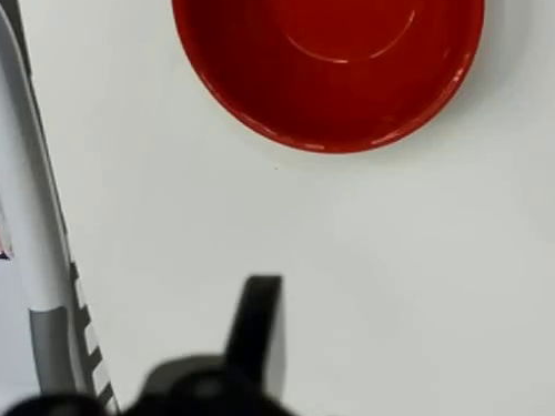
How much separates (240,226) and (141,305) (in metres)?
0.105

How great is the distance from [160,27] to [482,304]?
0.888 ft

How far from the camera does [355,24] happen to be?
1.543 ft

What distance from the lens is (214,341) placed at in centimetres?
59.7

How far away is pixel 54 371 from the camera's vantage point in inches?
23.90

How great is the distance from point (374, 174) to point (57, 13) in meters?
0.218

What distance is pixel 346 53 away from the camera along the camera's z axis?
47.8 cm

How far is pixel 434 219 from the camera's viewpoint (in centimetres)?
51.1

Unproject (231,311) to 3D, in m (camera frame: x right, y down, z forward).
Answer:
(-0.032, 0.073, 0.581)

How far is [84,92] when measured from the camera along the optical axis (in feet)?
1.754

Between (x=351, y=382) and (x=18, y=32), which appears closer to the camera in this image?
(x=18, y=32)

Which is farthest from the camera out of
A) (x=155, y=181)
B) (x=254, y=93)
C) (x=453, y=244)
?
(x=155, y=181)

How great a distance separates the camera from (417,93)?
441 millimetres

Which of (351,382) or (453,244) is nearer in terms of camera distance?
(453,244)

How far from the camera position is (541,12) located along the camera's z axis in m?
0.441

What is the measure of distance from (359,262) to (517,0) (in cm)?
19.6

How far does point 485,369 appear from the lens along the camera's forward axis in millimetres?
551

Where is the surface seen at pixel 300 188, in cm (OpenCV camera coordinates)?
(1.5, -1.3, 52.6)

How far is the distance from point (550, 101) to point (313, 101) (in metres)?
0.137

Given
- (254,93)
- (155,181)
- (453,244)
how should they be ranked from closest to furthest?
(254,93)
(453,244)
(155,181)

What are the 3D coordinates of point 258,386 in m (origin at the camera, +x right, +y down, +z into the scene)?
(-0.003, 0.027, 0.125)

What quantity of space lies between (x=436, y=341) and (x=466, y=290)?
4.6 cm
